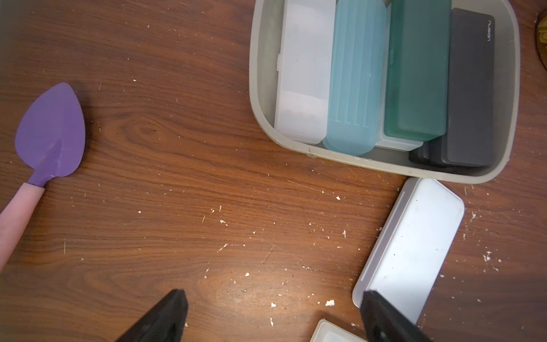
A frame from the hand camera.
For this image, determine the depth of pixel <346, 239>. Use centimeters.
28.3 cm, roughly.
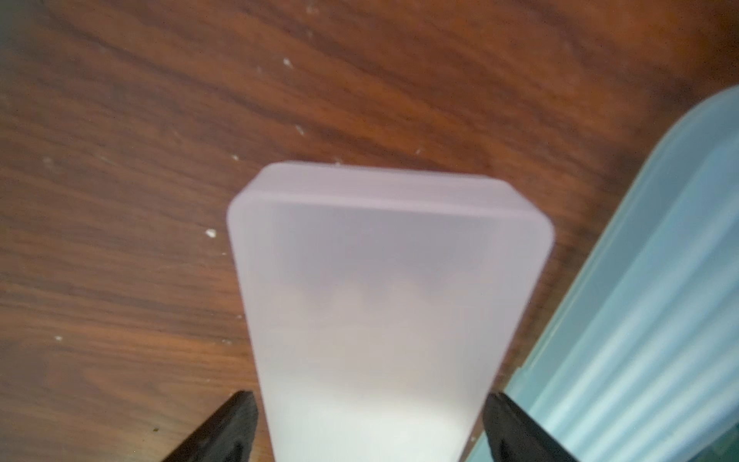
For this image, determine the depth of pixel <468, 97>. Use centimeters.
6.5 cm, roughly.
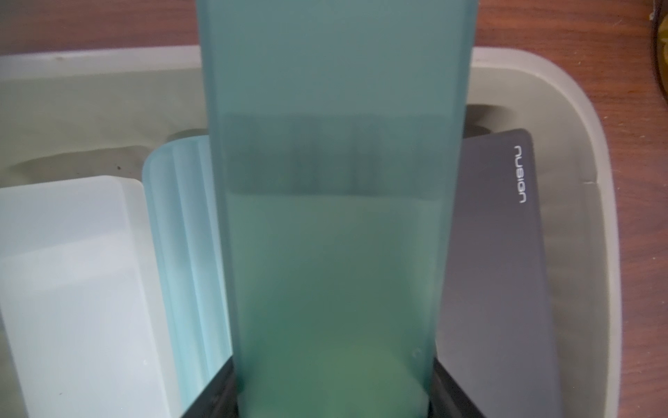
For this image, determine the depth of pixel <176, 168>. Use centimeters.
13.4 cm, roughly.
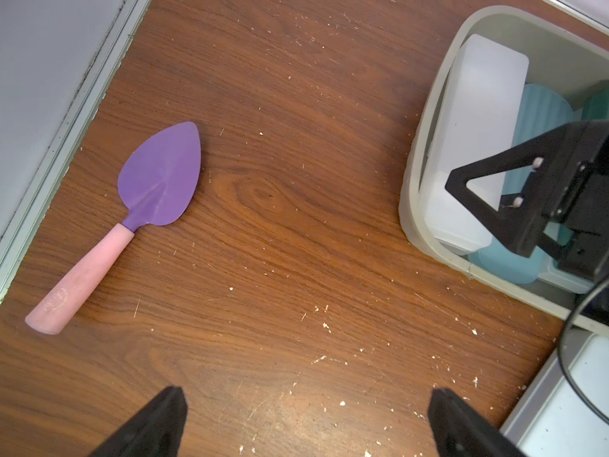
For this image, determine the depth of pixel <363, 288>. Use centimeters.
27.4 cm, roughly.
